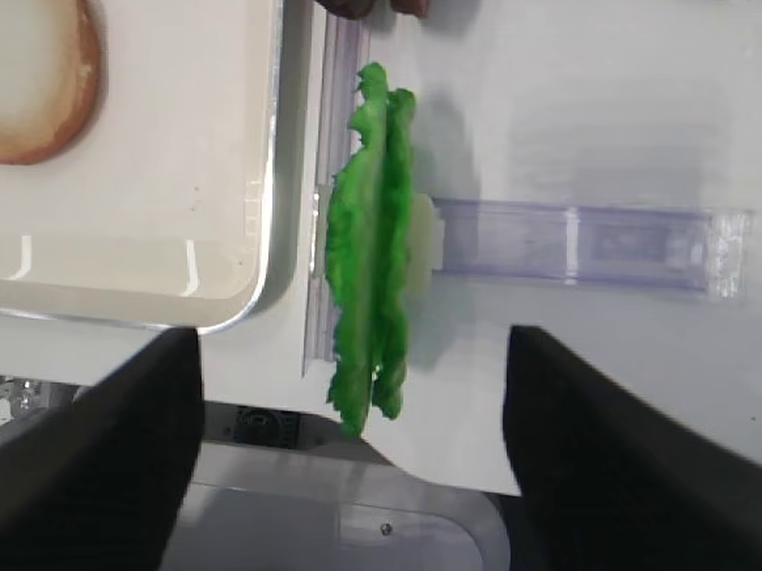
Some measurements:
<question>Relative to the tray located at (214,297), is steering to the left a move away from or toward it? Answer in JSON.</question>
<answer>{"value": "toward"}</answer>
<question>Compared with the left side of the image, does the right side show less or more of the tray located at (214,297)? Answer in JSON.</question>
<answer>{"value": "less"}</answer>
